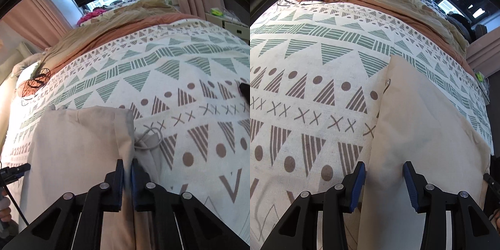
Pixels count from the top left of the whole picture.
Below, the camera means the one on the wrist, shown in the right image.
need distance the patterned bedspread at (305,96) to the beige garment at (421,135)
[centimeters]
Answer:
Just about 16.5 cm.
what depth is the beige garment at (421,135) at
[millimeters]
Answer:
Looks like 160 mm.
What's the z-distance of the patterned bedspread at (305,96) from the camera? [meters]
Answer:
Its depth is about 0.129 m.
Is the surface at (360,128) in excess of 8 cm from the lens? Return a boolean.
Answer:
True
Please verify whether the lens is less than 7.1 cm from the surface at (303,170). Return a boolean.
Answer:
False
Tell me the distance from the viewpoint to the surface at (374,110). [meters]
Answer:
About 0.169 m from the camera.
